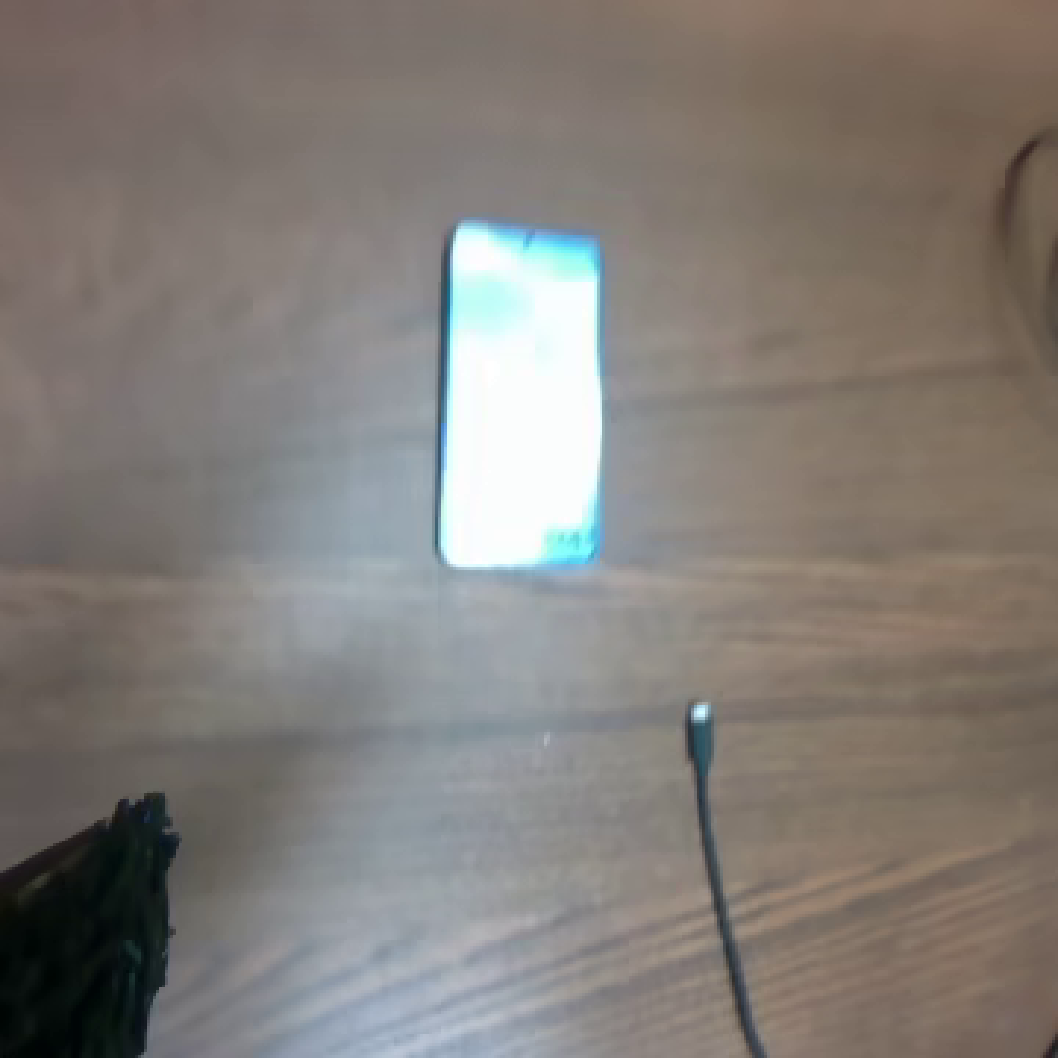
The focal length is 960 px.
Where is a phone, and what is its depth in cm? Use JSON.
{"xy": [521, 371], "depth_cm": 45.4}
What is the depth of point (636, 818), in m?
0.465
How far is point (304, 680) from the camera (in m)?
0.418
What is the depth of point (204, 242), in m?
0.418
